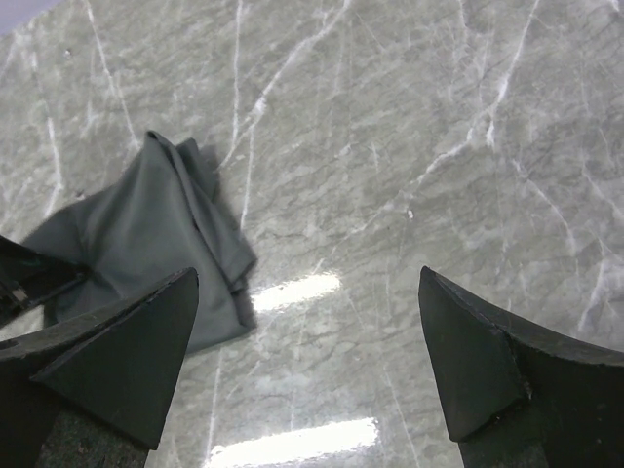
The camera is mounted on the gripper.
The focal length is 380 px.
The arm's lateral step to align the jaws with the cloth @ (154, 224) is 0.154 m to the left.
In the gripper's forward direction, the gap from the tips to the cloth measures 0.158 m.
